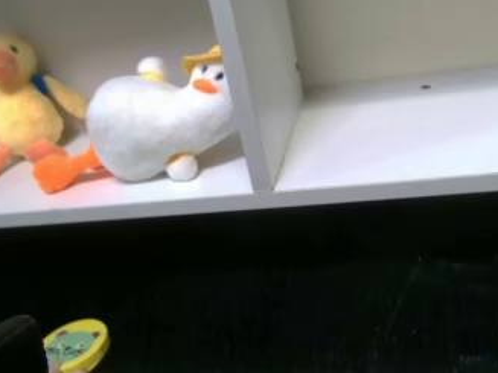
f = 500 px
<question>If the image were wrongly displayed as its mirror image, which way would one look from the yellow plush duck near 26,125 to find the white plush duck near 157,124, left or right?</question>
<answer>left</answer>
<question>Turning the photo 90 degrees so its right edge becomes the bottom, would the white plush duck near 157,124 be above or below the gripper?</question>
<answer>above</answer>
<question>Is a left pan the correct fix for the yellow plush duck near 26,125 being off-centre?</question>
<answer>yes</answer>
